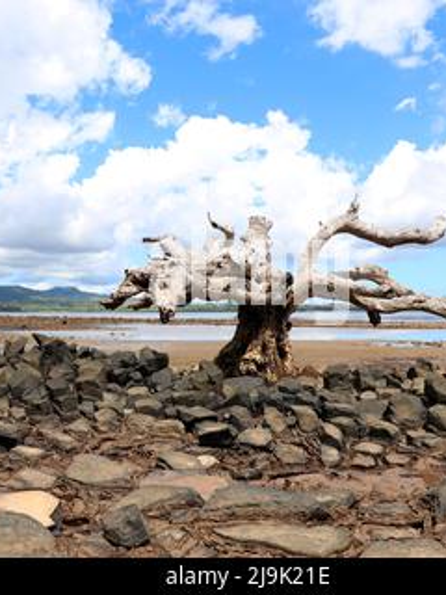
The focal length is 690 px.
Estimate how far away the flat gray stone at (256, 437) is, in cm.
809.4
